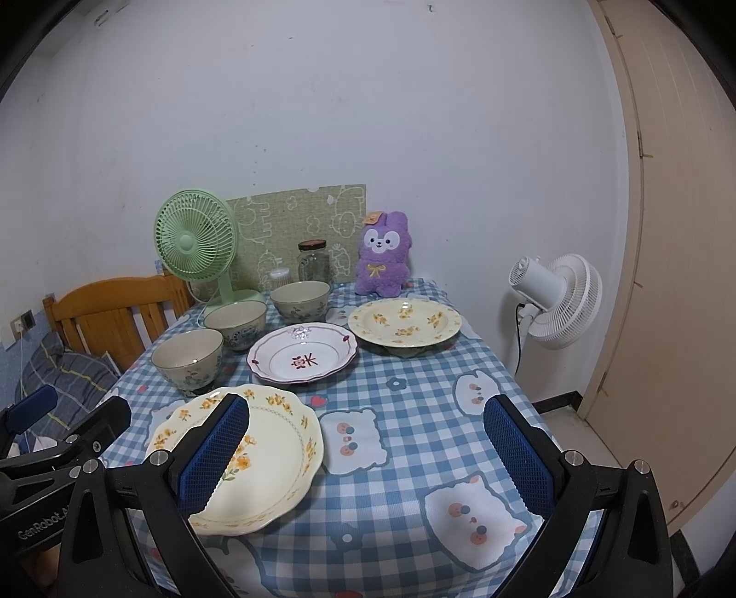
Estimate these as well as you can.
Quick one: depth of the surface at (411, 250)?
778 mm
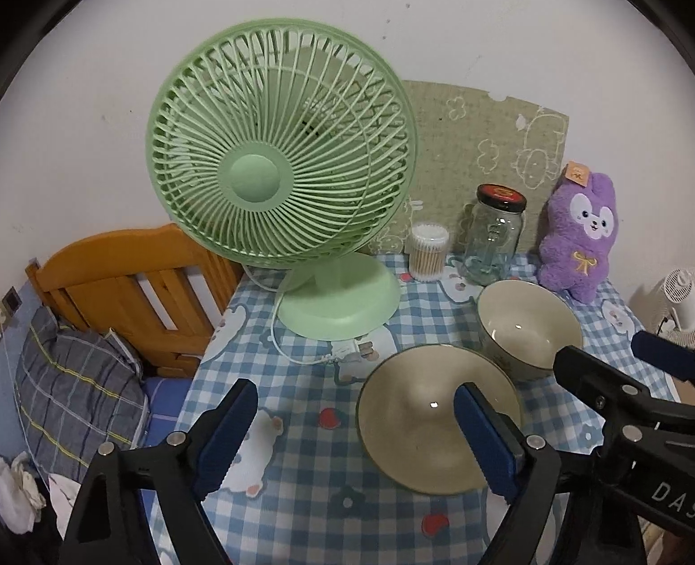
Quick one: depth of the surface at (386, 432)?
180 mm
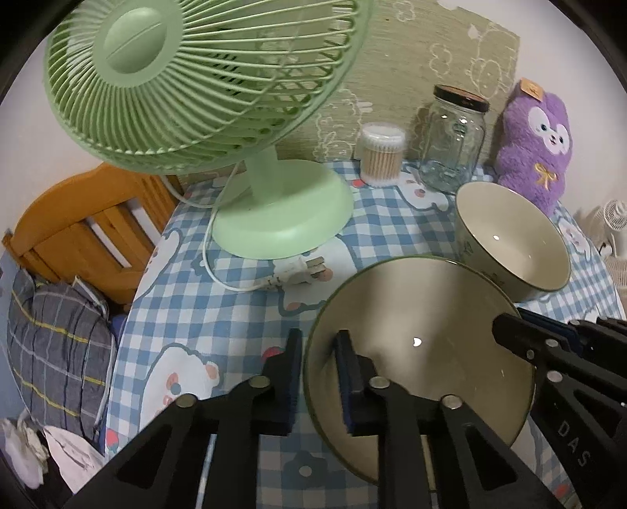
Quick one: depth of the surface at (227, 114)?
94 mm
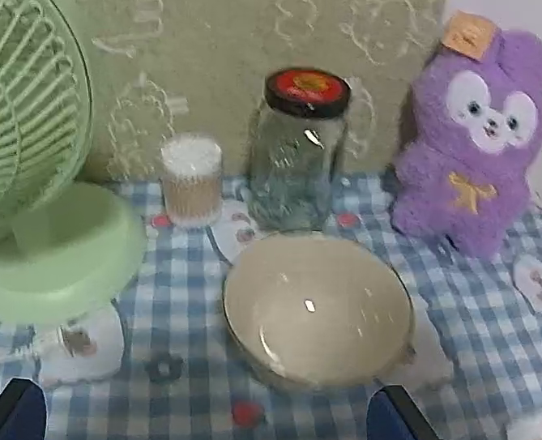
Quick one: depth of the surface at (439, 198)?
441 mm
